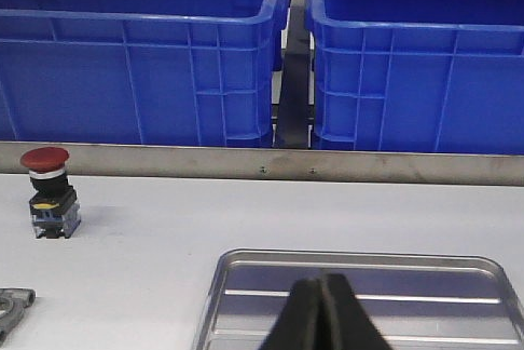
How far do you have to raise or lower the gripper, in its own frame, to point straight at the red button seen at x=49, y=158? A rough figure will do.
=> 8 cm down
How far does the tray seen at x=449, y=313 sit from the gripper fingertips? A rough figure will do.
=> 31 cm
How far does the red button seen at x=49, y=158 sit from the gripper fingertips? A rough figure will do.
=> 41 cm
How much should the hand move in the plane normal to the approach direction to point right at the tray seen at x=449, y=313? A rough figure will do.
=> 10 cm right, then 17 cm down
